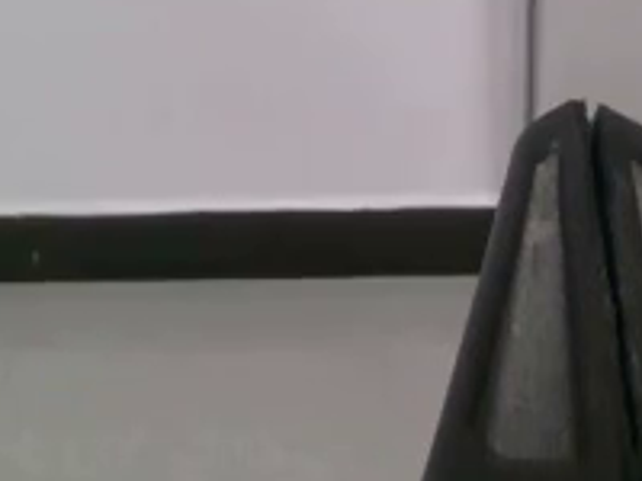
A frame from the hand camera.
**distance from camera to the surface at 277,466, in centimeters? No need to be exact. Write numbers in words.**
Fifty-nine centimetres

**Depth of the surface at 27,161 from the viewer, in centimeters? No need to be exact. Write numbers in words.**
Sixty-five centimetres

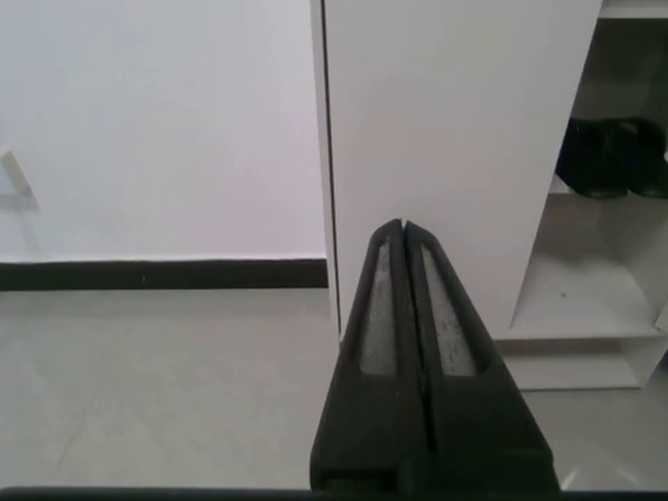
**distance from camera to the surface at 233,166, in centimeters? No need to be exact. Write numbers in words.**
Fifty-eight centimetres

**Depth of the surface at 253,447 from the viewer, in centimeters? No need to be exact. Write numbers in words.**
Fifty-one centimetres

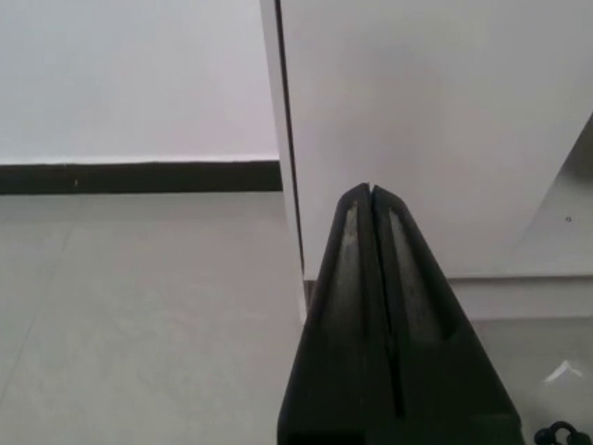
**distance from camera to the surface at 455,221, in centimeters? No need to be exact. Write numbers in words.**
Thirty-four centimetres

**Depth of the surface at 237,240 from the viewer, in centimeters? No need to be exact. Write numbers in words.**
Fifty-six centimetres

